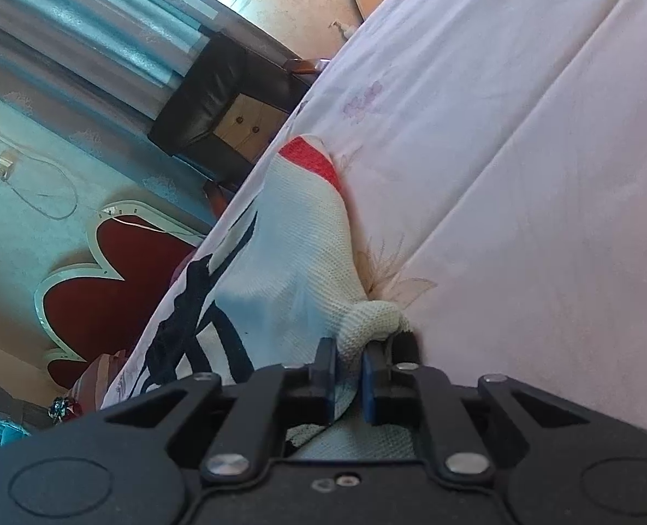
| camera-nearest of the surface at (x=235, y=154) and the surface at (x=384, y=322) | The surface at (x=384, y=322) |
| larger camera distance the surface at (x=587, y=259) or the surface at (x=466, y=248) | The surface at (x=466, y=248) |
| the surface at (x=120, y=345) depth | 1.874 m |
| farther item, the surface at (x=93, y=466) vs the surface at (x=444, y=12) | The surface at (x=444, y=12) |
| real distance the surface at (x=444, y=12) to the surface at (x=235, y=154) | 1.118 m |
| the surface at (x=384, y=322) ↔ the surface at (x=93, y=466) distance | 0.093 m |
